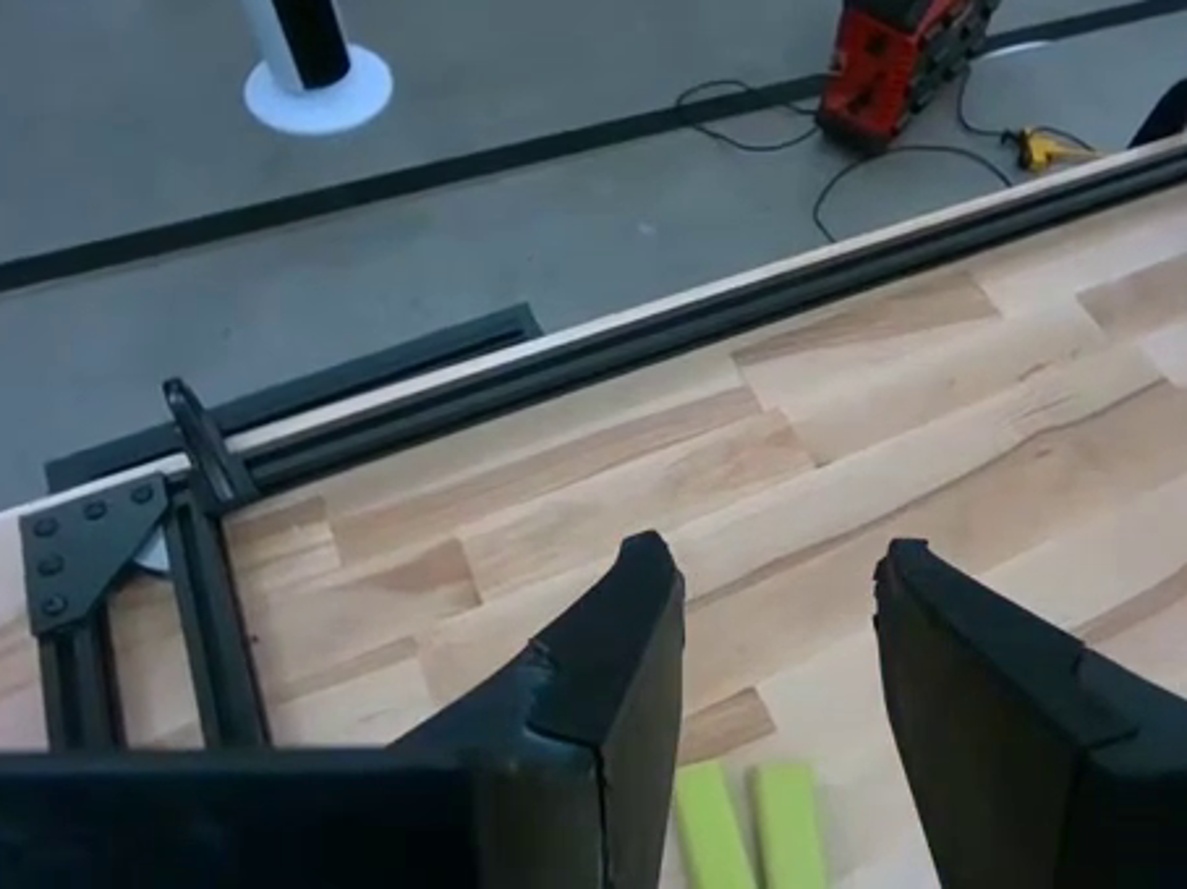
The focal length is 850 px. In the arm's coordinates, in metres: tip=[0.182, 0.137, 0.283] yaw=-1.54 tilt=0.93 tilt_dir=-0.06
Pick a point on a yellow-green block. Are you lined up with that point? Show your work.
Yellow-green block: at (707, 822)
Going straight down, the gripper lands at: (654, 853)
Gap right in the image ≈ 0.021 m
Gap up in the image ≈ 0.010 m
Image right, in the arm's axes = (cos(yaw), sin(yaw)) = (cos(-1.54), sin(-1.54)) = (0.031, -1.000)
Image up, in the arm's axes = (-sin(yaw), cos(yaw)) = (1.000, 0.031)
Move = gap right · image right + gap up · image up = 0.021 · (0.031, -1.000) + 0.010 · (1.000, 0.031) = (0.011, -0.021) m
Target = tip + move = (0.182, 0.137) + (0.011, -0.021) = (0.193, 0.116) m
Length of the move = √(0.011² + (-0.021)²) = 0.024 m
Lined up (within 0.02 m)? 0.024 ≥ 0.02, so no
